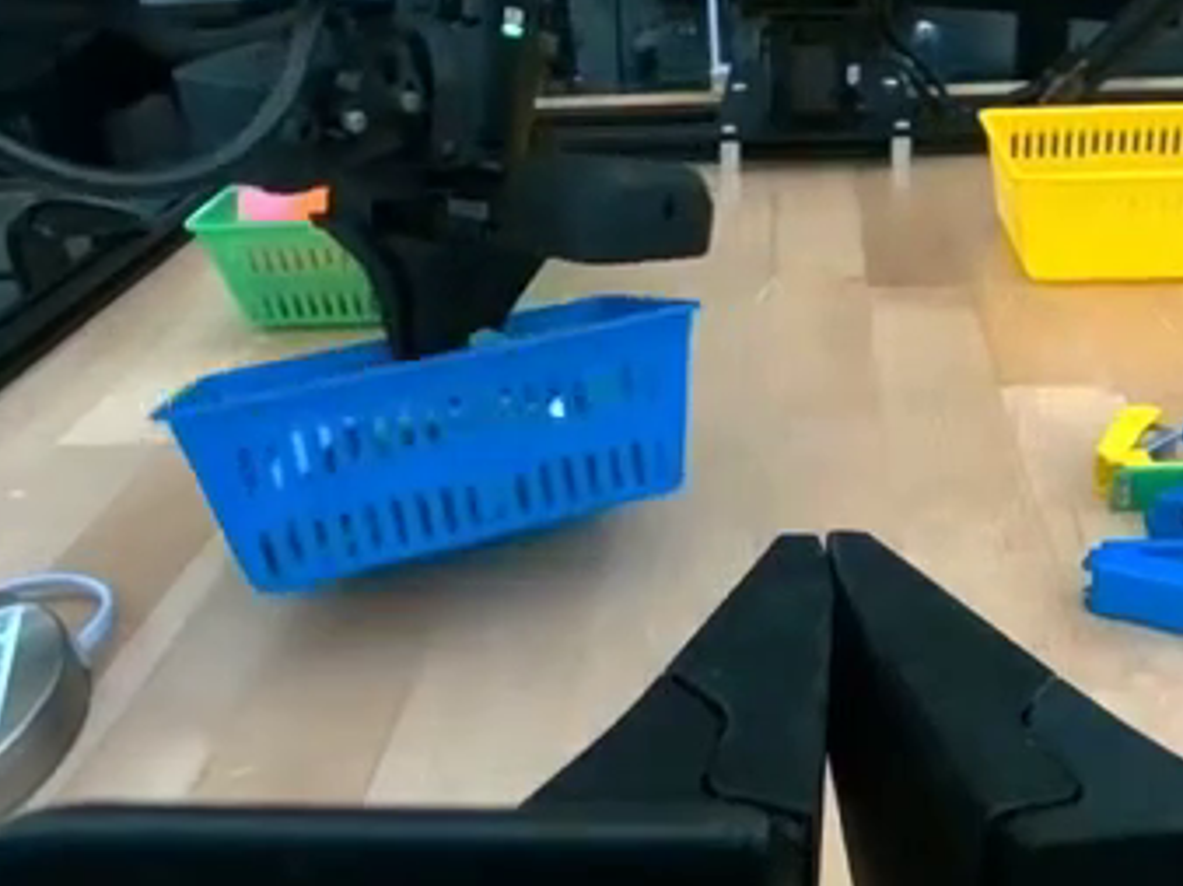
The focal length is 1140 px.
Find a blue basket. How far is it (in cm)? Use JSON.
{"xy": [369, 460], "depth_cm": 30.0}
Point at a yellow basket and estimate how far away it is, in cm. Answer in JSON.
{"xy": [1146, 187], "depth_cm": 49.2}
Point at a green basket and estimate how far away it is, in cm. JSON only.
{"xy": [292, 274], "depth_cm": 51.0}
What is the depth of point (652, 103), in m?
0.784
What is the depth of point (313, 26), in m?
0.298
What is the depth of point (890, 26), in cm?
69.8
